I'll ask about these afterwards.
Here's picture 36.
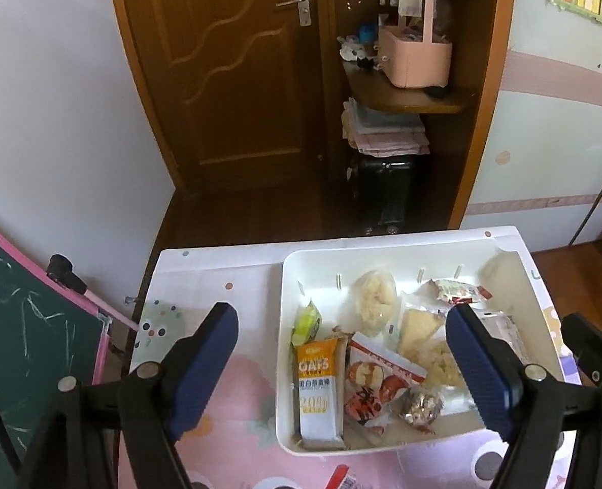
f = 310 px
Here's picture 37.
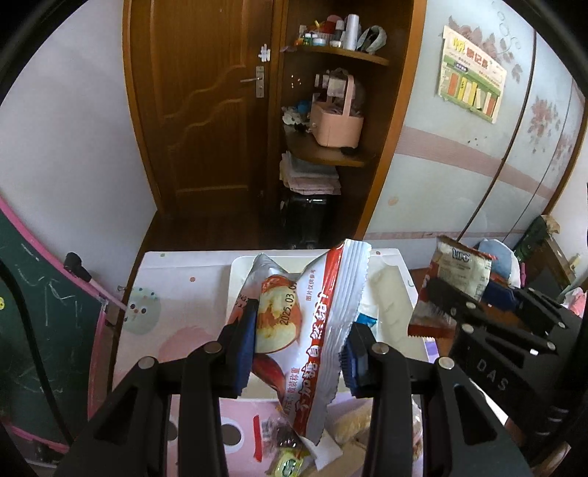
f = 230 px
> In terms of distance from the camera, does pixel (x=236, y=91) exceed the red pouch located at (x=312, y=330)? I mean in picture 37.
yes
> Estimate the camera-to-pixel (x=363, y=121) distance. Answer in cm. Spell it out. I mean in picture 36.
one hundred seven centimetres
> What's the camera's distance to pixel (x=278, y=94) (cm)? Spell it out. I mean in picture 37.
one hundred three centimetres
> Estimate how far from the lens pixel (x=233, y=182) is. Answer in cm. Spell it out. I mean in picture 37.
one hundred forty-five centimetres
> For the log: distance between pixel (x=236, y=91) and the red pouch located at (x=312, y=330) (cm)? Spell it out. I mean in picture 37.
one hundred thirty-one centimetres
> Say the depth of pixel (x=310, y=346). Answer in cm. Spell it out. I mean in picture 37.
nine centimetres
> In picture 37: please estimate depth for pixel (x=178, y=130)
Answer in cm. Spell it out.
one hundred ten centimetres
